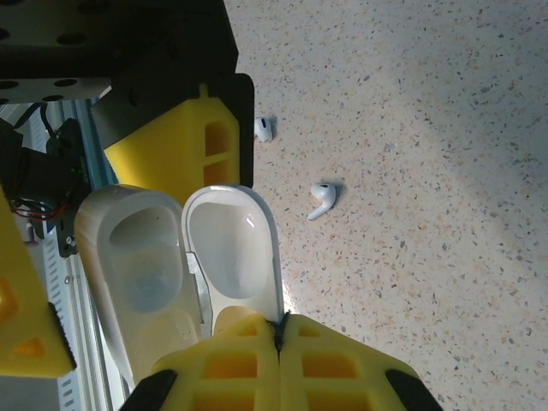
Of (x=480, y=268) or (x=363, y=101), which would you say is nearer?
(x=480, y=268)

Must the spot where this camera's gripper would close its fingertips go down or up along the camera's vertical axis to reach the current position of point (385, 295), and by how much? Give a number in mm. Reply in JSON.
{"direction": "down", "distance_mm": 26}

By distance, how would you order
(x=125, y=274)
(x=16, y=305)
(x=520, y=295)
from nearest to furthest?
(x=16, y=305) < (x=125, y=274) < (x=520, y=295)

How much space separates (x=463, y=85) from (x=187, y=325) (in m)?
0.238

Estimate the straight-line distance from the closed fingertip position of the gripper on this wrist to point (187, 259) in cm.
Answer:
3.4

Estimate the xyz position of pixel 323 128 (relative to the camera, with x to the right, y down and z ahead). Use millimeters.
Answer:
(40, -67, 282)

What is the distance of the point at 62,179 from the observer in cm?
42.8

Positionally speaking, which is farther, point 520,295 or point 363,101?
point 363,101

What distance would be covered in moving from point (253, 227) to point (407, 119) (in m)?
0.208

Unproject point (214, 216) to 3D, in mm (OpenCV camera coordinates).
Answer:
(-16, 2, 87)

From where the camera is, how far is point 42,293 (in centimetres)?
7.0

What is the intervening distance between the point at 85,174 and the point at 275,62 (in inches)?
11.70

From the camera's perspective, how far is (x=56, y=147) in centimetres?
47.7

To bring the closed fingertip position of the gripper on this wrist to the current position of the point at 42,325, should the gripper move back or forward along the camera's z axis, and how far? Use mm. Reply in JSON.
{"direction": "back", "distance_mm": 22}

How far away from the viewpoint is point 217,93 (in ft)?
0.329

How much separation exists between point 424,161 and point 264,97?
0.528ft

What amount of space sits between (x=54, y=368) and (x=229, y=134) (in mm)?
77

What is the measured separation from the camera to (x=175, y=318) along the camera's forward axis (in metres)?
0.107

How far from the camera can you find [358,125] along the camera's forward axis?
26.7cm

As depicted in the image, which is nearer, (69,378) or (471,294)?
(471,294)

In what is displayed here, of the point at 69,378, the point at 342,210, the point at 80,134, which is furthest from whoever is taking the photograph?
the point at 80,134

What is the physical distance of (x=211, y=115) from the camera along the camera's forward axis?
0.330 ft

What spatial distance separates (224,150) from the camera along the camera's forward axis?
0.355 feet

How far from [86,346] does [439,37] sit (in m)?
0.462

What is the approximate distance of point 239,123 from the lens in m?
0.110

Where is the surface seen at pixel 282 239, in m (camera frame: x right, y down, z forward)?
(0.006, 0.025, 0.282)

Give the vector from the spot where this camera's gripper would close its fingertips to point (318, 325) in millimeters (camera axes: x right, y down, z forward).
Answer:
(9, -6, -12)
